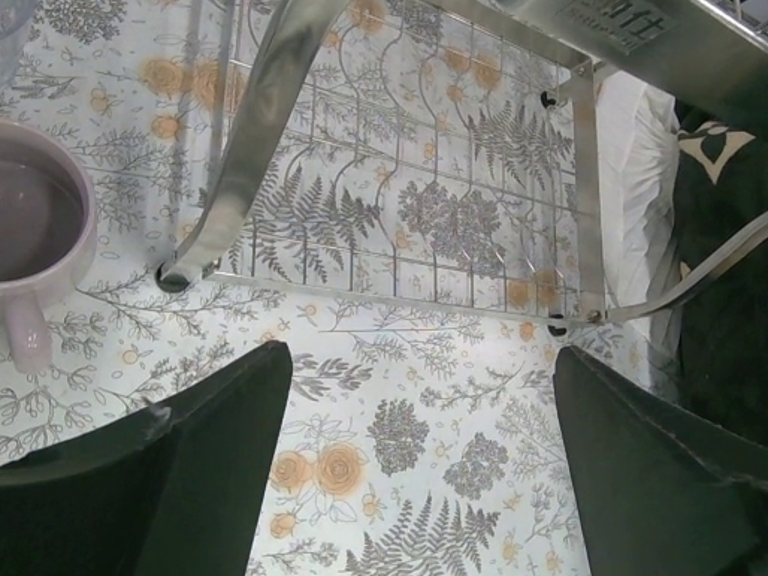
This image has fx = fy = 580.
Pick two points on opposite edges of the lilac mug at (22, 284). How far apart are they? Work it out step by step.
Physical span ≈ 12.9 cm
Opposite edges: (22, 126), (22, 371)
Apparent span = 371 - 126 = 245 px
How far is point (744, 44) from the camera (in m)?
0.159
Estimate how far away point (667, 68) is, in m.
0.167
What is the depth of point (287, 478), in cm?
43.3
